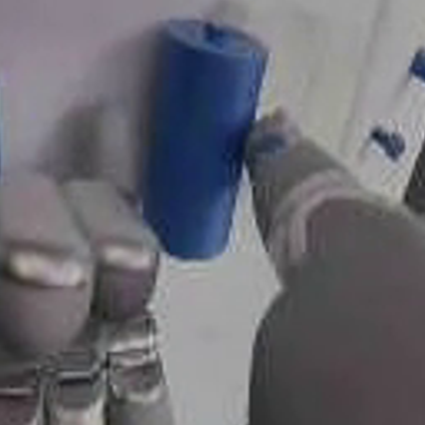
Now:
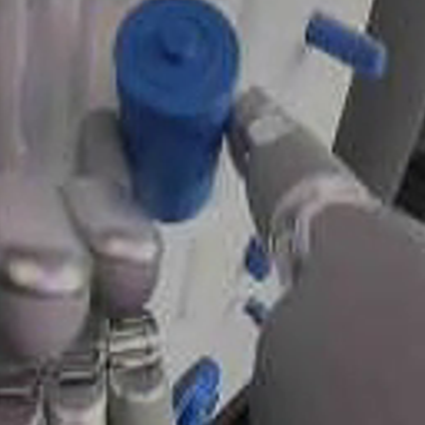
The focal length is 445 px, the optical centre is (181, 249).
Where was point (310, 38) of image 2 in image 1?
[416, 71]
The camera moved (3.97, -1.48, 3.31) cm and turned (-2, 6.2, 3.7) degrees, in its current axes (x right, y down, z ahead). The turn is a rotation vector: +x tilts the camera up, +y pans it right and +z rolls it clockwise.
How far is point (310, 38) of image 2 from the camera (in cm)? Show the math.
Match in image 1: (416, 71)
Lens distortion: too large to triangulate
Estimated depth: about 21.2 cm
